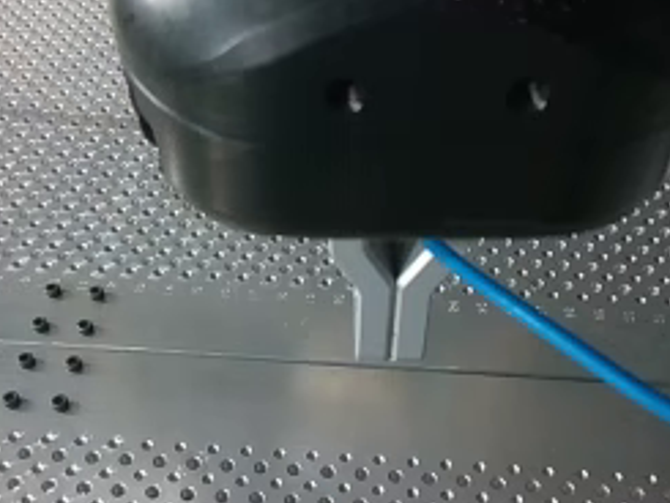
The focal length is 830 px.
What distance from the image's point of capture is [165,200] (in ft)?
2.100

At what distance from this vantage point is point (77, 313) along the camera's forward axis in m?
0.562

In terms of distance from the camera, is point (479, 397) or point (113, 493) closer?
point (113, 493)

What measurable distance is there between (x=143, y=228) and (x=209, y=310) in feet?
0.315

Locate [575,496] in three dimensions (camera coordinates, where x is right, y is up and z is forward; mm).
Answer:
(140, -142, 477)

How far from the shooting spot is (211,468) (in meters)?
0.483

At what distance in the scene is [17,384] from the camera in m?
0.520

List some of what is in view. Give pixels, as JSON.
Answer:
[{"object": "cable", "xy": [613, 378]}]

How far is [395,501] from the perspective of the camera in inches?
18.58

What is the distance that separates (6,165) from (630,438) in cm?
50.2

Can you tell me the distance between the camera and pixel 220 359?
0.538 metres

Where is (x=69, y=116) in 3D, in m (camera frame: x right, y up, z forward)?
(-0.224, 0.114, 0.709)

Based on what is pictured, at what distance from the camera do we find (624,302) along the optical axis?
581 millimetres

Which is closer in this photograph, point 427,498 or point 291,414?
point 427,498

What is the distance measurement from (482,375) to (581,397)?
0.063 m

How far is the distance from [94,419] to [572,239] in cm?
36.4

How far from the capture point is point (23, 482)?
1.554 feet

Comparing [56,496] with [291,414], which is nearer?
[56,496]
